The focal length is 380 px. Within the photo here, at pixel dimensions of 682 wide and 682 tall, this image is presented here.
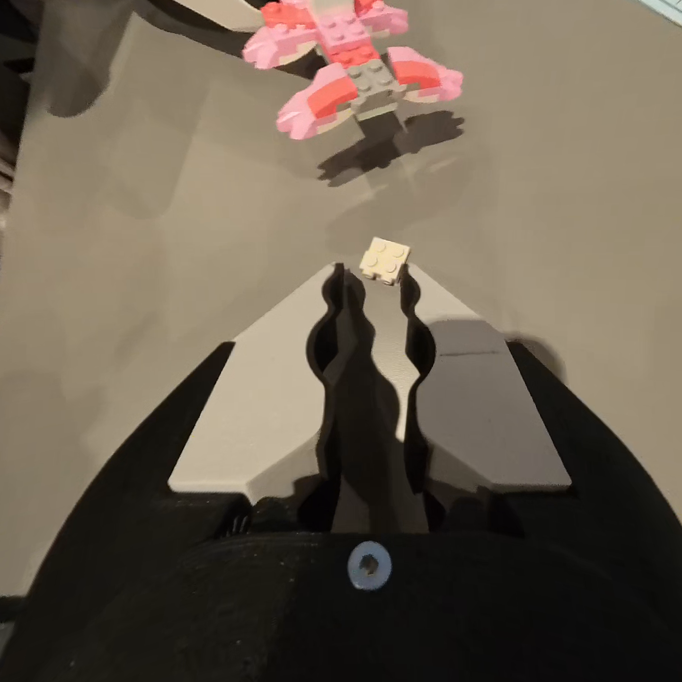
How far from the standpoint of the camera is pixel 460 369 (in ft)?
0.28

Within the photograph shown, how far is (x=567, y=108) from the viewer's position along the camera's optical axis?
0.486ft

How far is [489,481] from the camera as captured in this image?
65 mm

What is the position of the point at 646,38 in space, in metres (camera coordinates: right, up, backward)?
(0.136, 0.134, -0.144)

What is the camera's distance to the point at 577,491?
2.46 inches

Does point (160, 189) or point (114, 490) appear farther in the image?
point (160, 189)

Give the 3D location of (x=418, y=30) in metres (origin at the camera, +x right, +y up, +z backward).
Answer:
(0.039, 0.156, -0.172)

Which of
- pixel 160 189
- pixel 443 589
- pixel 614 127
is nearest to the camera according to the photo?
pixel 443 589

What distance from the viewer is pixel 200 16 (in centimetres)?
18.0

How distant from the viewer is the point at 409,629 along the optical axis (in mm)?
48

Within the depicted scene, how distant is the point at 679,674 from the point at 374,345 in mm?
117

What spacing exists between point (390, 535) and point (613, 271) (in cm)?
13.5

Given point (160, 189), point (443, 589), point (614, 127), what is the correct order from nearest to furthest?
1. point (443, 589)
2. point (614, 127)
3. point (160, 189)

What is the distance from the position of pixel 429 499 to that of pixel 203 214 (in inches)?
6.16

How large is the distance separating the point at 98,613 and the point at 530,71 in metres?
0.22

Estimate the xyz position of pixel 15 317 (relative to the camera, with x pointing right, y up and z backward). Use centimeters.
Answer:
(-15.3, 1.3, -19.5)

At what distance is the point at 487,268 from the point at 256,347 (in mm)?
98

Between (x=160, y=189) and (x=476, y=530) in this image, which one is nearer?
(x=476, y=530)

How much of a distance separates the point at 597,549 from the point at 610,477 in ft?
0.04

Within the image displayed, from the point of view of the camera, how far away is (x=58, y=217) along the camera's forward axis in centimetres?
20.2

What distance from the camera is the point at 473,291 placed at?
5.74 inches

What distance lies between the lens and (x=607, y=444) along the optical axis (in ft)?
0.22
